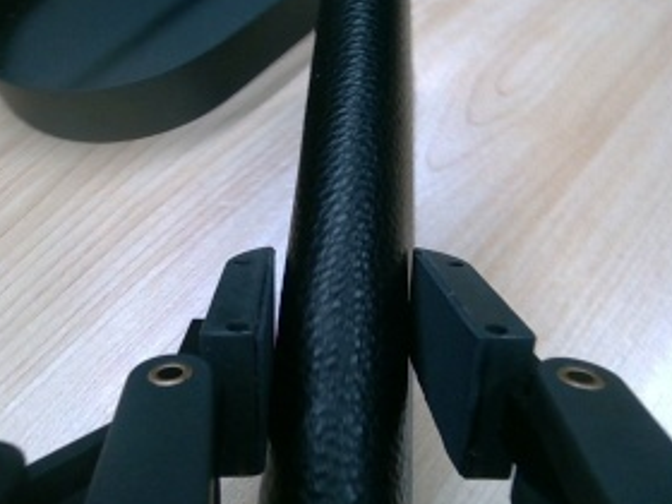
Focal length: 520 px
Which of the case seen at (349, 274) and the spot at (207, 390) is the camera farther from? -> The case seen at (349, 274)
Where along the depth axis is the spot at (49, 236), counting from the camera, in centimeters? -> 20.5 centimeters
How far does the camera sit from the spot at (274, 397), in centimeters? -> 8.7 centimeters
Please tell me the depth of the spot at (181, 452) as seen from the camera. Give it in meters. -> 0.056 meters
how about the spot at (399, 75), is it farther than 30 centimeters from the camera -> Nope
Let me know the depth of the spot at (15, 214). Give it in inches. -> 8.3 inches
